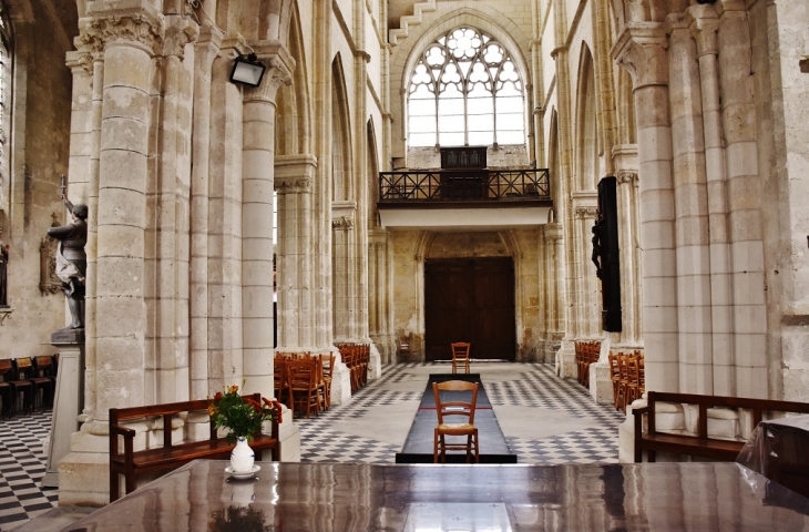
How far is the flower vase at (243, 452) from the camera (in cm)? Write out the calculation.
Endpoints: (245, 437), (239, 473)
Physical size ≈ 18.2 cm
Size in pixels = √((245 − 239)² + (473 − 437)²) = 36 px
Focal length ≈ 680 px
Depth = focal length × physical size ÷ size in pixels = 680 × 18.2 ÷ 36 = 343.8 cm
